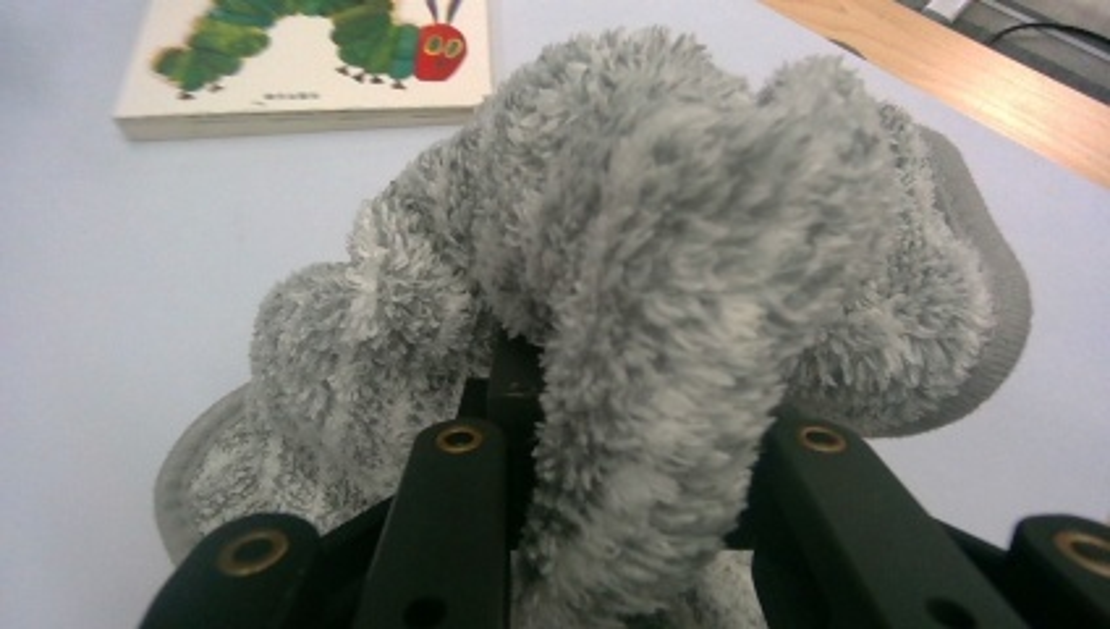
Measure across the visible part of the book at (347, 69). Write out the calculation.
Physical span ~ 17.9 cm
Edge pixels: (129, 69), (490, 69)
Apparent span = 490 - 129 = 361 px
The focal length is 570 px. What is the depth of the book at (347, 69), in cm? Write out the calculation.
Distance = focal length * physical span / apparent span = 570 * 17.9 / 361 = 28.3 cm
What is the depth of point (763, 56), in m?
0.322
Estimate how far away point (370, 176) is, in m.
0.274
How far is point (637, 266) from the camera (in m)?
0.065
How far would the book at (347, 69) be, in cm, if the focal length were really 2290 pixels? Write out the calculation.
Distance = focal length * physical span / apparent span = 2290 * 17.9 / 361 = 113.5 cm
